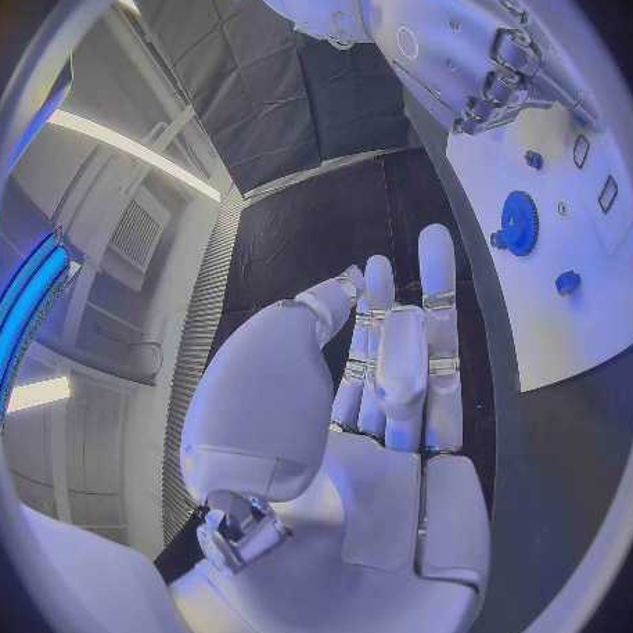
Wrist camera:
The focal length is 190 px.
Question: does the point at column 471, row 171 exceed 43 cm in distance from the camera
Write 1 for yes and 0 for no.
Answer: 0

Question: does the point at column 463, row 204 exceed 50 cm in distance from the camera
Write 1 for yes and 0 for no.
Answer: 0

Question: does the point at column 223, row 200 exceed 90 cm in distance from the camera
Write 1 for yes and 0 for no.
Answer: 1

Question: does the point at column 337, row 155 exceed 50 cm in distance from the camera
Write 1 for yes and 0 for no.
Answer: 1

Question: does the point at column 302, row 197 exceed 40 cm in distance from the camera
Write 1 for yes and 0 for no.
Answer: 1

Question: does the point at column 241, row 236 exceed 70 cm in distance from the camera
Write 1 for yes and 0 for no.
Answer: 1

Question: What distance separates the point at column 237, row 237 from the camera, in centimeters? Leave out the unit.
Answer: 123.6

